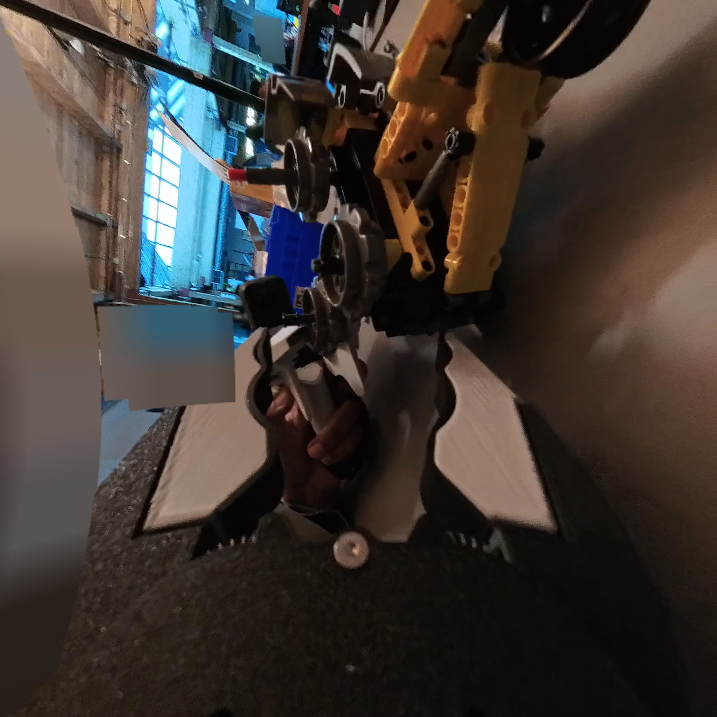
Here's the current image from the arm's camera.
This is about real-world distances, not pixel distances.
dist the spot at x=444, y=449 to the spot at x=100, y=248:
6.379 metres
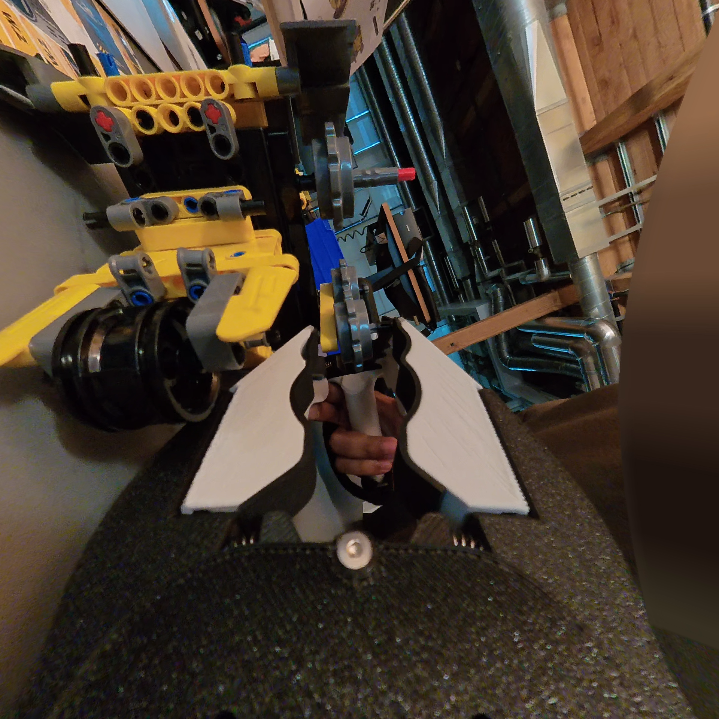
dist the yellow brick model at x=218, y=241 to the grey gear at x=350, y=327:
0.059 metres
